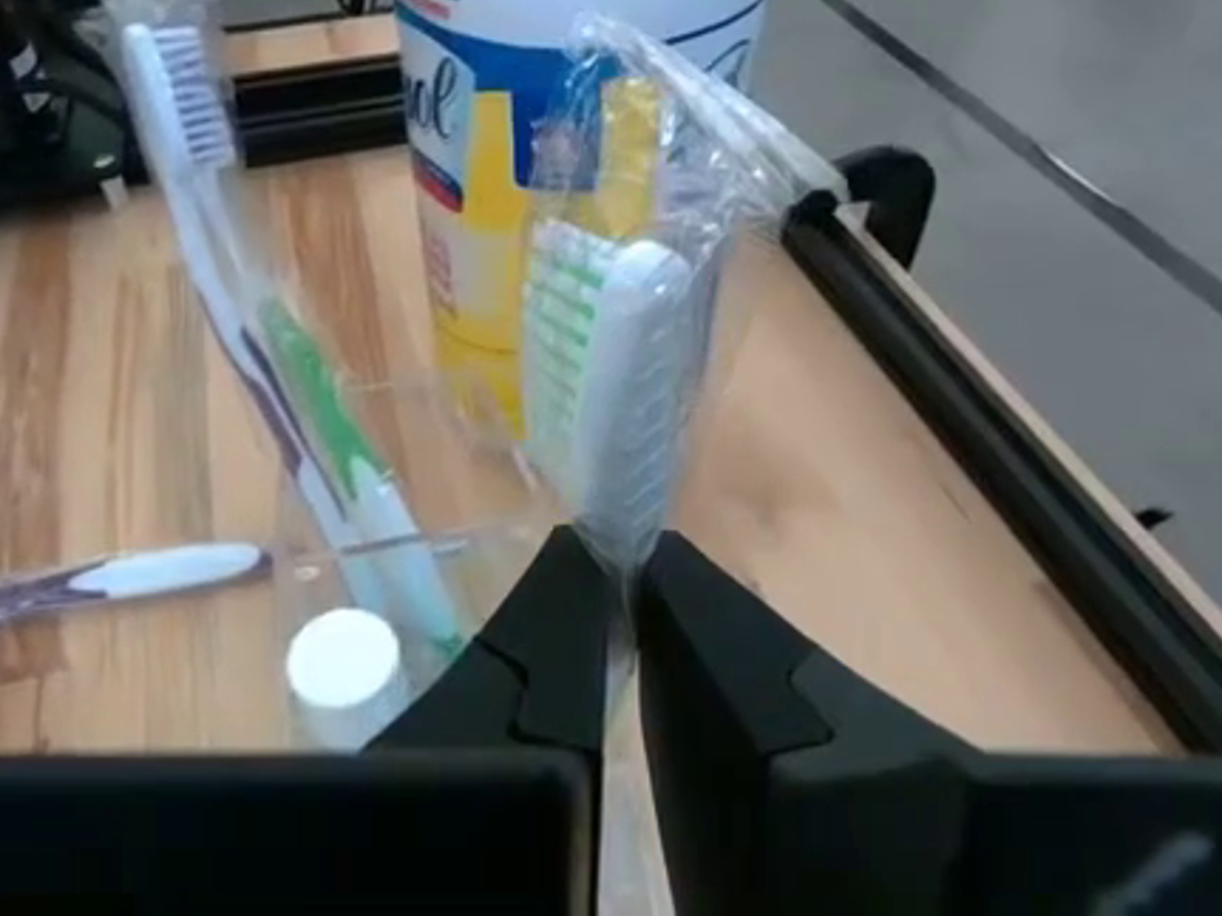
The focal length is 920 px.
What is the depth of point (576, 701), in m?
0.065
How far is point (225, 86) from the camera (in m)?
0.203
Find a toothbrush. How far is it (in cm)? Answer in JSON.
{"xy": [185, 134], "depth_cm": 19.4}
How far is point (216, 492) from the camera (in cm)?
34.2
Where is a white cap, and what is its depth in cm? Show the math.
Location: (344, 673)
Edge pixels: (289, 690), (400, 669)
Apparent size = sqrt((400 - 289)**2 + (690 - 669)**2) = 113 px
Physical size ~ 2.2 cm
Distance from the camera = focal length * physical size / apparent size = 920 * 2.2 / 113 = 17.9 cm
